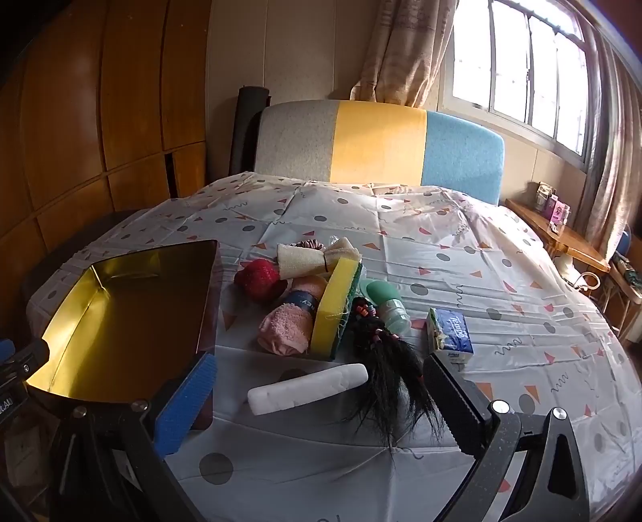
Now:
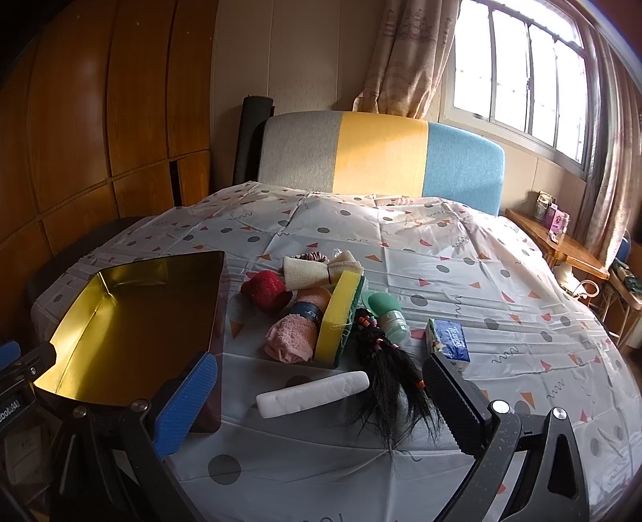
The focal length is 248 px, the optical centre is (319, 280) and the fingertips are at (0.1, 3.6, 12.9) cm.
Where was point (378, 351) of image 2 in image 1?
[377, 342]
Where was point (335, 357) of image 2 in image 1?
[332, 348]
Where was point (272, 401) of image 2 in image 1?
[264, 397]
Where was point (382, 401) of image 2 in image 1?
[381, 397]
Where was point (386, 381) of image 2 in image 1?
[385, 375]
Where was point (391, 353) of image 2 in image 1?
[390, 345]
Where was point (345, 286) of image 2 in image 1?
[341, 274]
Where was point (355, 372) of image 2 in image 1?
[353, 364]
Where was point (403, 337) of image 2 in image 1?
[403, 327]
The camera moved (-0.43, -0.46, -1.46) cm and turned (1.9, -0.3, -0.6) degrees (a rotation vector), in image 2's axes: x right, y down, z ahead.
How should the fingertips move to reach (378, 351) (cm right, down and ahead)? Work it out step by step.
In image 1: (377, 342)
Lens distortion: small
Corrected for the turn = (377, 342) rotated by (-1.9, 0.3, 0.6) degrees = (378, 352)
Parallax in y = 352 − 351 = 1 px, too small to triangulate
Estimated depth ≈ 24.8 cm
Right of the camera ≈ 6.3 cm
Down from the camera ≈ 7.4 cm
From the fingertips = (right, down, depth) − fingertips = (6.3, 7.4, 24.8) − (0.1, 3.6, 12.9) = (6.2, 3.8, 11.9) cm
If I closed now, would that point be between the fingertips? no
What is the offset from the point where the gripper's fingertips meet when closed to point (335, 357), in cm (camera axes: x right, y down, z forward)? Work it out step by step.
In image 1: (332, 348)
Lens distortion: small
Corrected for the turn = (332, 348) rotated by (-1.9, 0.3, 0.6) degrees = (333, 357)
Parallax in x = 333 − 335 = -2 px, too small to triangulate
Estimated depth ≈ 26.7 cm
Right of the camera ≈ 1.8 cm
Down from the camera ≈ 8.6 cm
From the fingertips = (right, down, depth) − fingertips = (1.8, 8.6, 26.7) − (0.1, 3.6, 12.9) = (1.7, 5.0, 13.8) cm
If I closed now, would that point be between the fingertips? no
